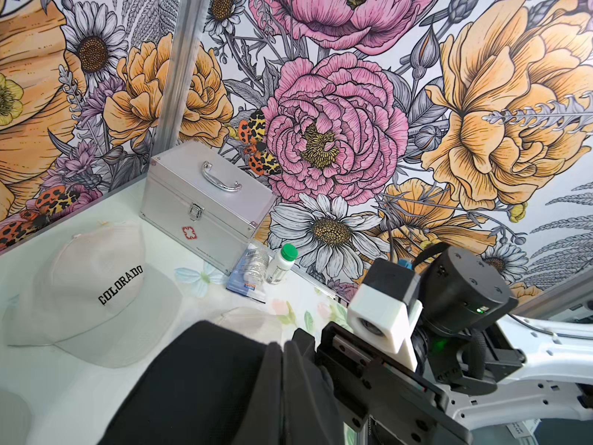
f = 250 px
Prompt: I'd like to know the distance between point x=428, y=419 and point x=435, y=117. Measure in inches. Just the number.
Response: 20

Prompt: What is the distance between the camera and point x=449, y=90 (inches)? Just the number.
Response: 19

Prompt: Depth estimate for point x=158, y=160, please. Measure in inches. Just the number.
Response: 19

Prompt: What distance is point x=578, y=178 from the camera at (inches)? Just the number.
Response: 20

